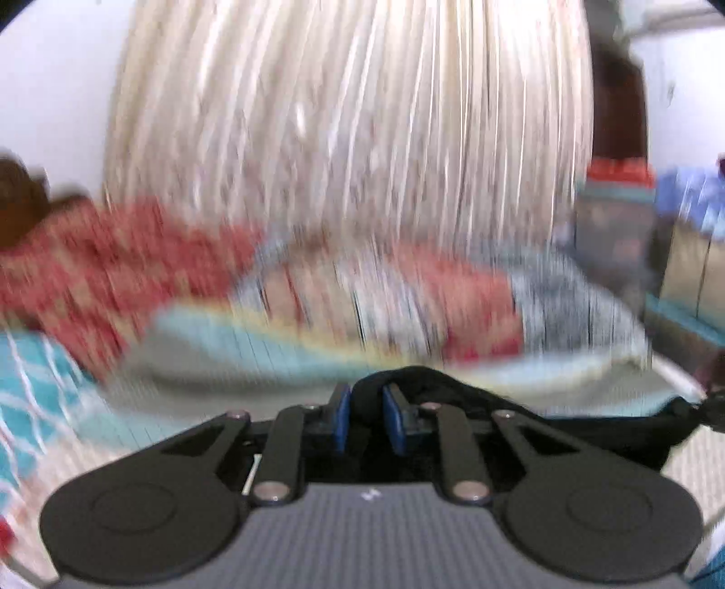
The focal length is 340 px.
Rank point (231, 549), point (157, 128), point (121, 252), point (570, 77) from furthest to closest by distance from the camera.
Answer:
point (570, 77)
point (157, 128)
point (121, 252)
point (231, 549)

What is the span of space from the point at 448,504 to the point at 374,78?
1.392 metres

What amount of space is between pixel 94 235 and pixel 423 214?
1172mm

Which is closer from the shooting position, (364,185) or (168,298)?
(168,298)

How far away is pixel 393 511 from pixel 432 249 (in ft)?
3.306

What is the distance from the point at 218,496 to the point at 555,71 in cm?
187.6

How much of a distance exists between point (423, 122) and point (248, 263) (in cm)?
88.1

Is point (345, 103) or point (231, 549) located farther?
point (345, 103)

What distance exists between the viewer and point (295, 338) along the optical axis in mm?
657

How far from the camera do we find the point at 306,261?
898 mm

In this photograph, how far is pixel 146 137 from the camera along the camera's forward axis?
95.2 centimetres

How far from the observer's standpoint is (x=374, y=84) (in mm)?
1096

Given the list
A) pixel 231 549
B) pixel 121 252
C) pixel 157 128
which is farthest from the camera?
pixel 157 128

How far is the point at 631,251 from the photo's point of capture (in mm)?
993

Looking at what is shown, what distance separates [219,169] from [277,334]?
0.803 metres

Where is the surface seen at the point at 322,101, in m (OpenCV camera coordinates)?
(-0.183, -0.784, 1.084)

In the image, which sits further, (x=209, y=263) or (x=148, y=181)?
(x=148, y=181)

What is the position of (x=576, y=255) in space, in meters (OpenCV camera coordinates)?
(0.920, -0.251, 1.306)

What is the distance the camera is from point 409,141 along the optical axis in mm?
1202

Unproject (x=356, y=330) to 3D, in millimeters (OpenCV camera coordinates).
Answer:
(-30, 38, 684)

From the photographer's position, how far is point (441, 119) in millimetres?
1187

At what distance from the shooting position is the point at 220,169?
3.563ft

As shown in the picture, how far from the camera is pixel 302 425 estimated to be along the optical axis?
90mm
